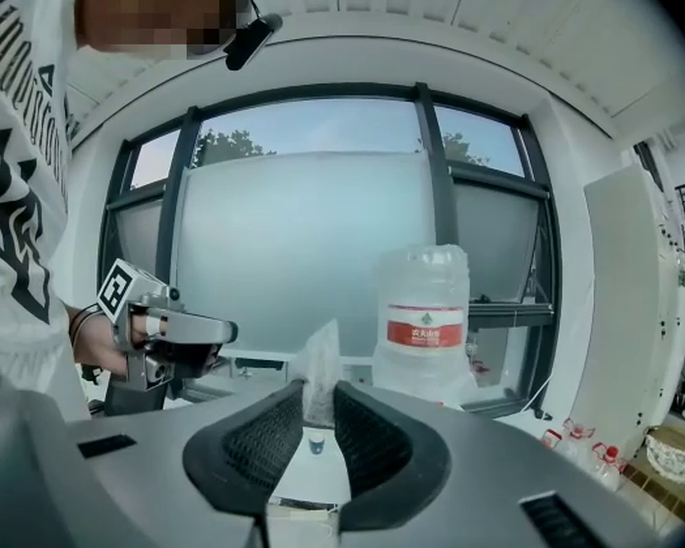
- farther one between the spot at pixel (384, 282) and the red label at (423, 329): the spot at pixel (384, 282)
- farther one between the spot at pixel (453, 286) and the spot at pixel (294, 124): the spot at pixel (294, 124)
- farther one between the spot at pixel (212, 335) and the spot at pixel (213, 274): the spot at pixel (213, 274)
